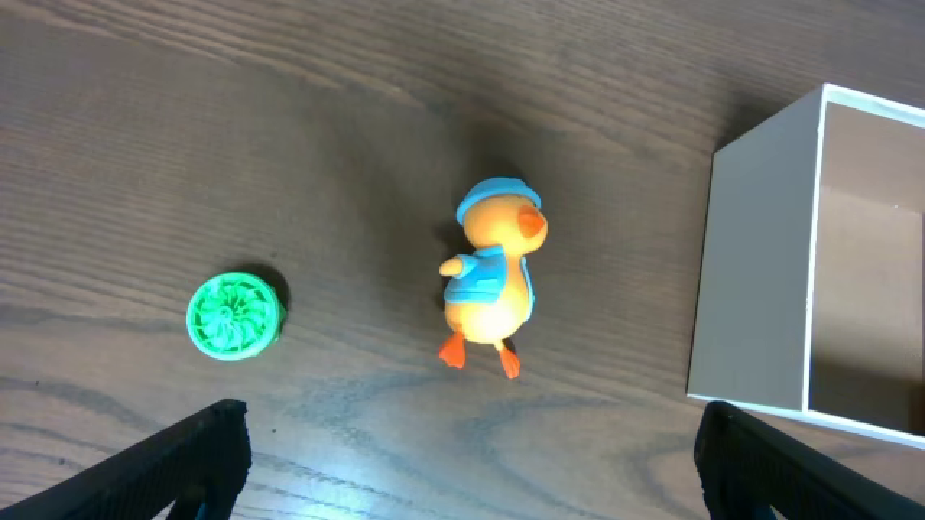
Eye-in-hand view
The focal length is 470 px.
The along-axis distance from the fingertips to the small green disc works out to 16 cm.
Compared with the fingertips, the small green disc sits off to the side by 13 cm to the left.
